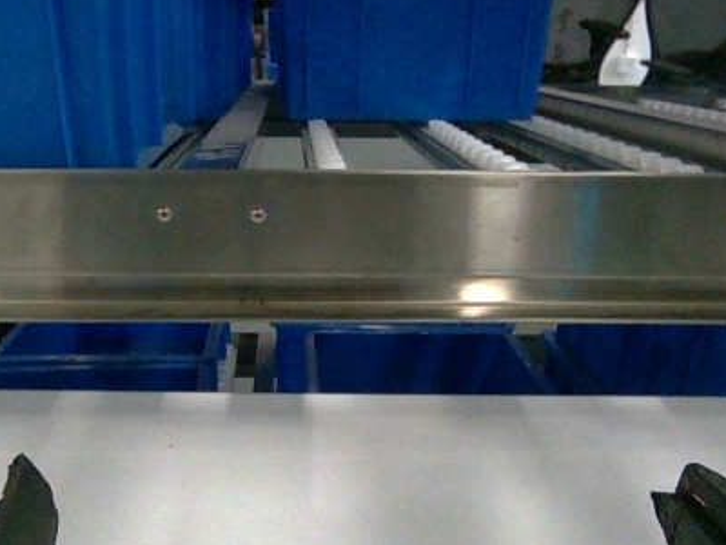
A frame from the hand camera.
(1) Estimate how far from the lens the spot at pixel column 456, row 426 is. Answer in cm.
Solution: ~52.7 centimeters
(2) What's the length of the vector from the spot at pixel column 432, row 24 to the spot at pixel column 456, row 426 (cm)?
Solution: ~57.2 centimeters
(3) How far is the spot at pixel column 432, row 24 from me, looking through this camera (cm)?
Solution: ~92.6 centimeters
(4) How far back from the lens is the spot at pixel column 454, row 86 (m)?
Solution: ~0.961 meters
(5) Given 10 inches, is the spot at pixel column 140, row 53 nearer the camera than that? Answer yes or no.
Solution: no
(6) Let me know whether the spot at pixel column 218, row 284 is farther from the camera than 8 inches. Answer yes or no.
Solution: yes
